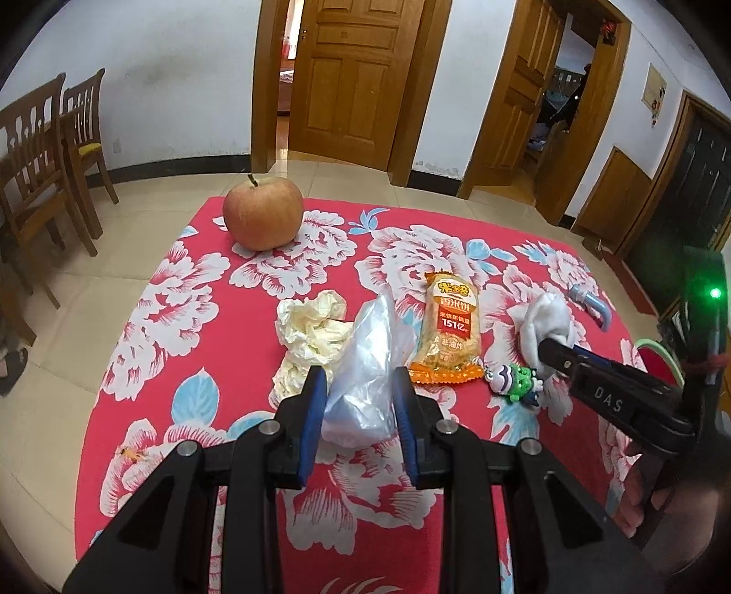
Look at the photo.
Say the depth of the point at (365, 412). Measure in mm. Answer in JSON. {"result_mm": 104}
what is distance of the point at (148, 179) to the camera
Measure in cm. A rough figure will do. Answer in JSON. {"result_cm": 143}
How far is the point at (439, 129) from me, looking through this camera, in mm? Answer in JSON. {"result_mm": 1381}
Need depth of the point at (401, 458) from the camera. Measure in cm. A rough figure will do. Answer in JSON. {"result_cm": 14}
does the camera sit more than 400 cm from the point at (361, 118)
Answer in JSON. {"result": false}
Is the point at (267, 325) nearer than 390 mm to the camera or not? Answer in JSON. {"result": true}
